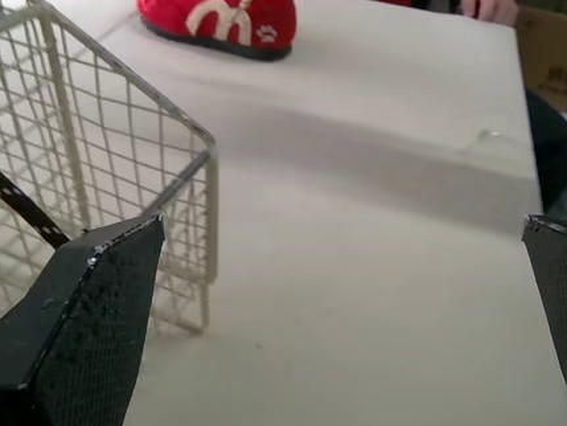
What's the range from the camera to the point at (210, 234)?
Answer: 20.7 cm
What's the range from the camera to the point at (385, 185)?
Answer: 34.9 cm
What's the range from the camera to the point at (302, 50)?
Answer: 50.0 cm
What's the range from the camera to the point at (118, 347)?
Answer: 7.8 cm
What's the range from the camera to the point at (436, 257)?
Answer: 30.2 cm
